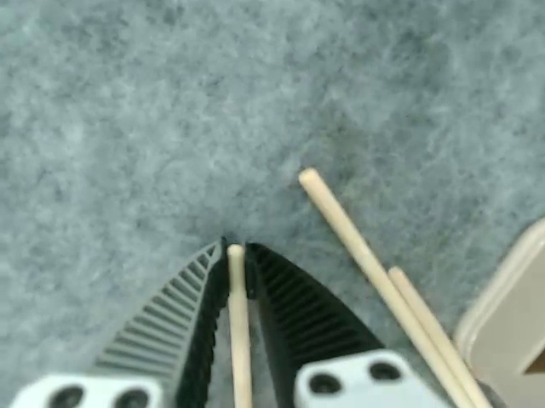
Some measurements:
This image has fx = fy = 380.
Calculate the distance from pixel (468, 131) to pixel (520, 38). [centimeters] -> Roughly 3.3cm in a straight line.
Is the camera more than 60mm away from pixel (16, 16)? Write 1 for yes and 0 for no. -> 1
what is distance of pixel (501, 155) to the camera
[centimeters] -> Looks like 13.4cm.
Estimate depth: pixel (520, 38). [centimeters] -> Roughly 12.4cm.
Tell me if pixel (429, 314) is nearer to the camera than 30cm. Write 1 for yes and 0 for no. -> 1
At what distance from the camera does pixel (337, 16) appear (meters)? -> Close to 0.116m.
